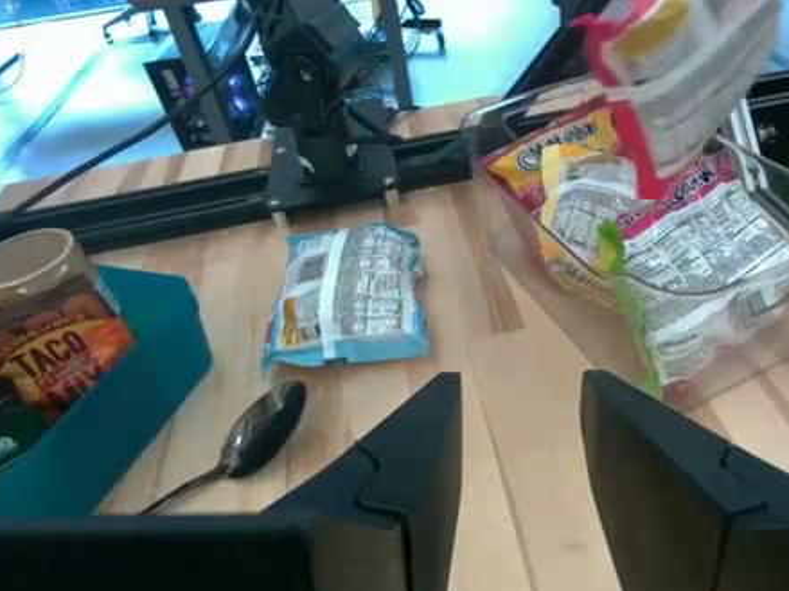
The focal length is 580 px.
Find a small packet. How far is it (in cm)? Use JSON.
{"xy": [347, 309], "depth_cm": 39.4}
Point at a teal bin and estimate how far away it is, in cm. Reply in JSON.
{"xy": [63, 478], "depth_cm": 31.4}
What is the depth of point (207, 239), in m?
0.550
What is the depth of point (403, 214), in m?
0.545
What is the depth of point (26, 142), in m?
2.963
